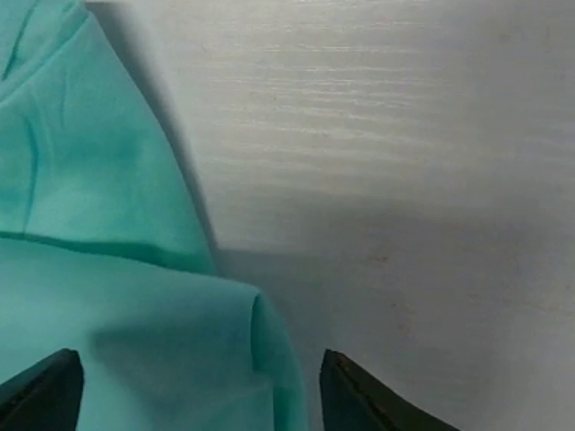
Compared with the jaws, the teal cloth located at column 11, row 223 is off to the left.
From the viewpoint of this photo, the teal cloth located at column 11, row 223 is 18.8 centimetres away.
